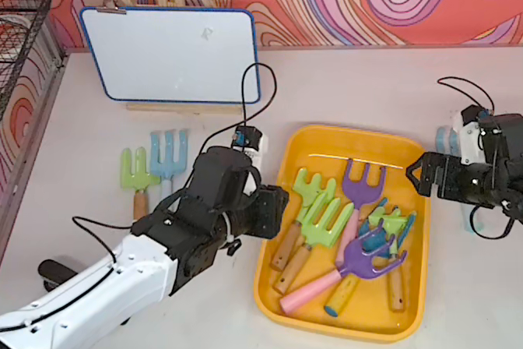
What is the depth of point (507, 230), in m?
0.785
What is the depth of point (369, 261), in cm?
89.4
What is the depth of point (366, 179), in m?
1.007
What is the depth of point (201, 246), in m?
0.622
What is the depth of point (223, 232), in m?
0.684
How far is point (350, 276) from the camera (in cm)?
88.5
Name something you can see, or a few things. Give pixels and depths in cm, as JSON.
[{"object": "wooden whiteboard stand", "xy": [131, 106], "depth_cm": 109.6}, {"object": "blue framed whiteboard", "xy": [203, 44], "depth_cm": 98.5}]
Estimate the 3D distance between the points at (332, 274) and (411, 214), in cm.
16.7
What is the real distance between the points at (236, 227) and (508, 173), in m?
0.352
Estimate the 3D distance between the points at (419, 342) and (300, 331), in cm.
17.8
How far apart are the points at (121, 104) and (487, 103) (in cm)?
67.5
